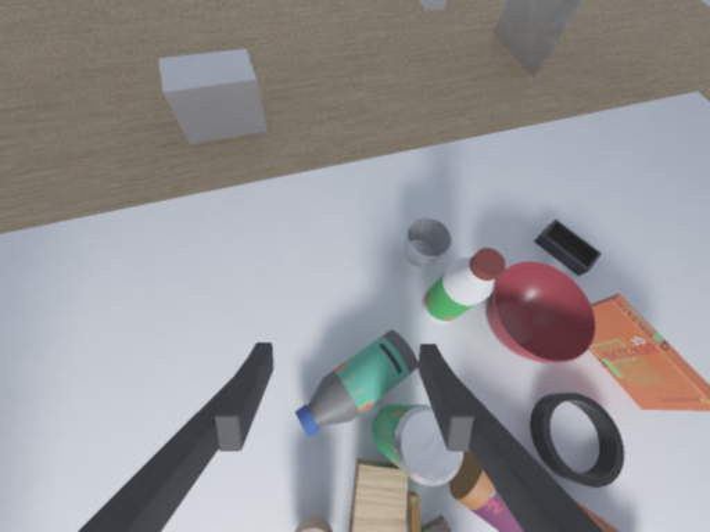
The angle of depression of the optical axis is 65 deg.
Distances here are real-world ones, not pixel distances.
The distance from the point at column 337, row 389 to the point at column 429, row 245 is 0.244 metres.
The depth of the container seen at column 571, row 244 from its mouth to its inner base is 0.017 metres.
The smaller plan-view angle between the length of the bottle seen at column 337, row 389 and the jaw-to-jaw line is 35 deg.
